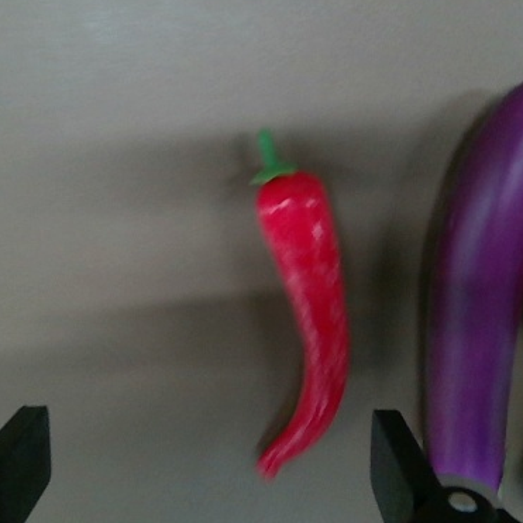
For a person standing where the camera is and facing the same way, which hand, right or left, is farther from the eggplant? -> left
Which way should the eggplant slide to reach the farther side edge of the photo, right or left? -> left
